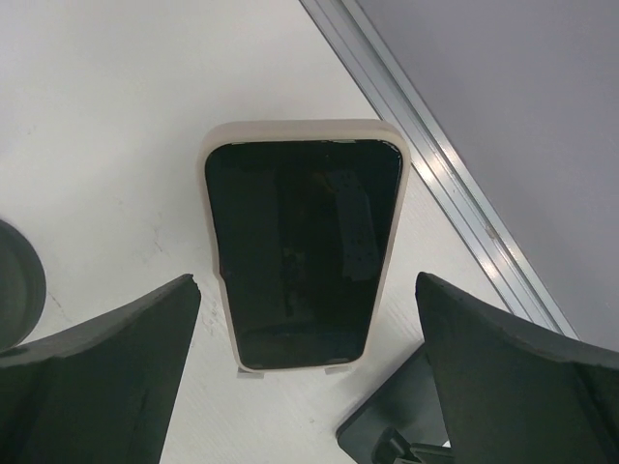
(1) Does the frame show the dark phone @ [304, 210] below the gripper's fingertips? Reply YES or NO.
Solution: NO
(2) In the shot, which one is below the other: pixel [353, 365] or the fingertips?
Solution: pixel [353, 365]
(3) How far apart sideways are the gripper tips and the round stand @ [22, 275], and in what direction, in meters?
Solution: left: 0.208 meters
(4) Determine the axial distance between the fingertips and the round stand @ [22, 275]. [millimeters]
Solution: about 69 millimeters
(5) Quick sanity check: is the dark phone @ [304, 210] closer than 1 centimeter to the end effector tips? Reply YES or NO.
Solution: NO
